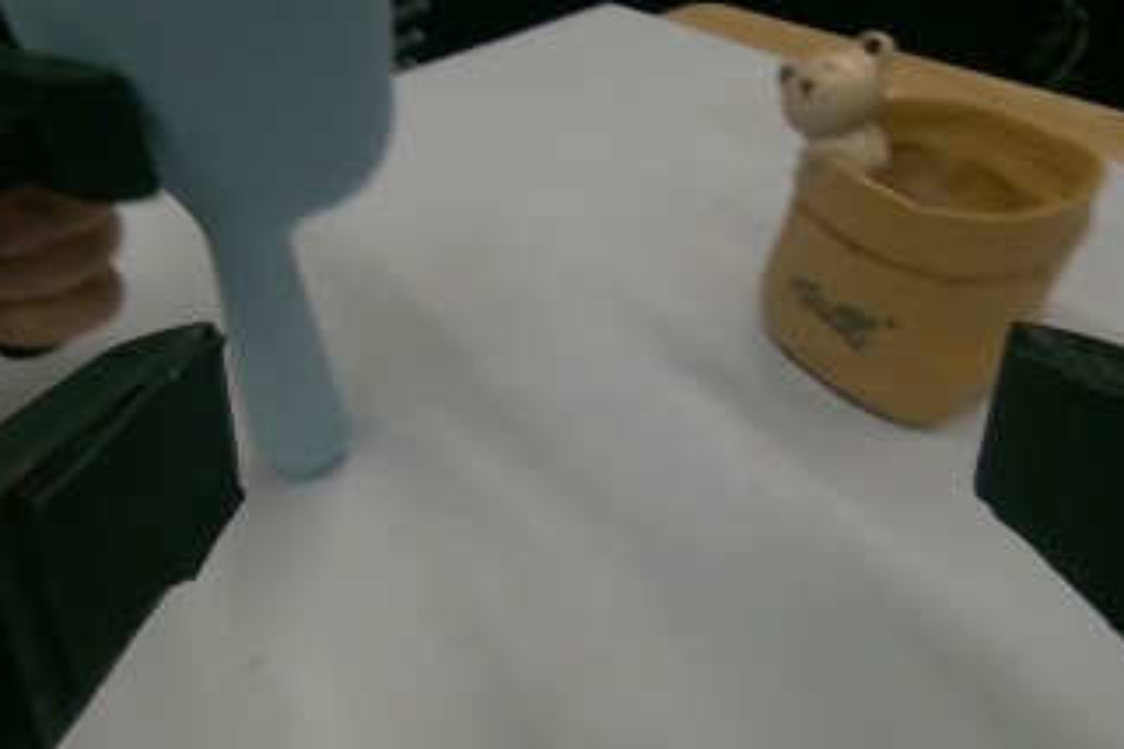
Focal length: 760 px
Does the tan pouch-shaped holder fit in 100 millimetres of space side to side?
=> yes
How far away does the tan pouch-shaped holder sit from the point where this was shot? Use mm.
=> approx. 197 millimetres
